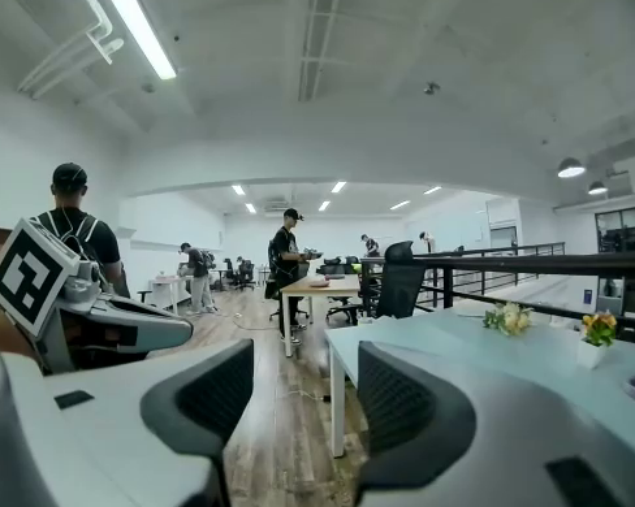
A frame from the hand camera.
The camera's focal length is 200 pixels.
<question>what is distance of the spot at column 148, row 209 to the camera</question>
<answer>I'd estimate 2934 mm.</answer>
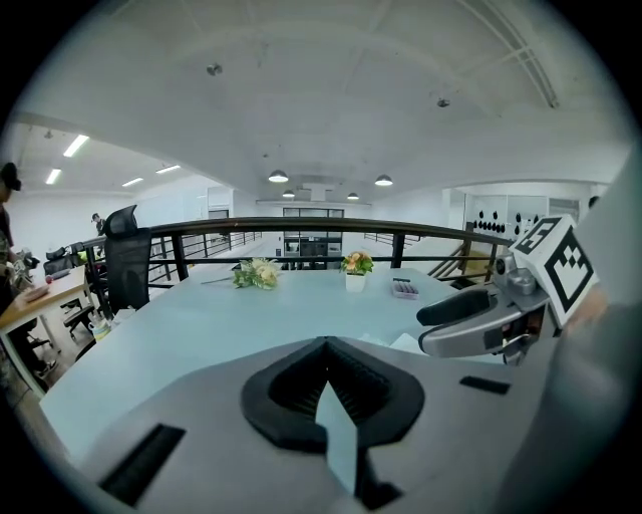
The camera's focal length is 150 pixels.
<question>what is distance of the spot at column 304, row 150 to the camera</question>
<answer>I'd estimate 3773 mm.</answer>
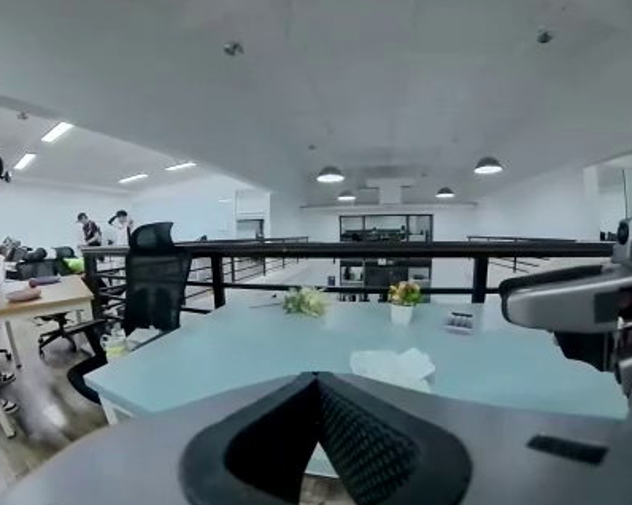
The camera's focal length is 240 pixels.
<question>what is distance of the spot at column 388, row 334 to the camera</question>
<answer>I'd estimate 686 mm.</answer>
